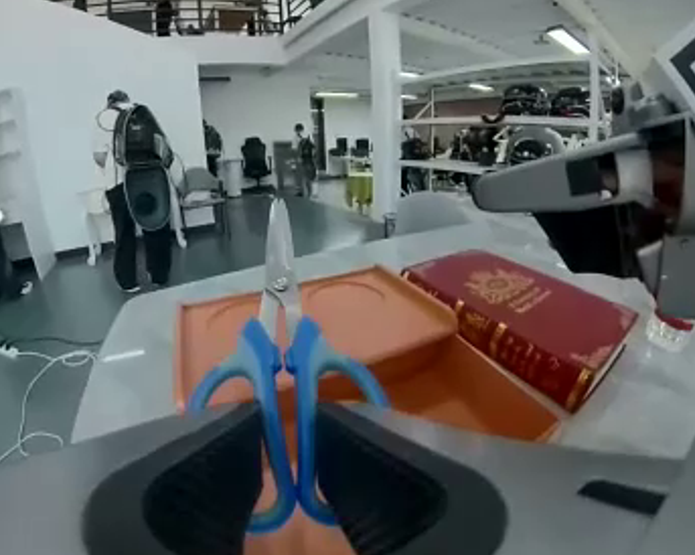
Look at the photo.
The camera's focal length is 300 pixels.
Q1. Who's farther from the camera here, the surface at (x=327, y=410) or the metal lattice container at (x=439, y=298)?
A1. I can't tell, because I don't see any metal lattice container.

Q2. Can the camera see the container right now? Write 1 for yes and 0 for no.
A2. 1

Q3. How far from the camera would you say the surface at (x=515, y=63) is?
A3. around 188.3 cm

Q4. camera to the surface at (x=240, y=468) distance pls
A4. around 8.8 cm

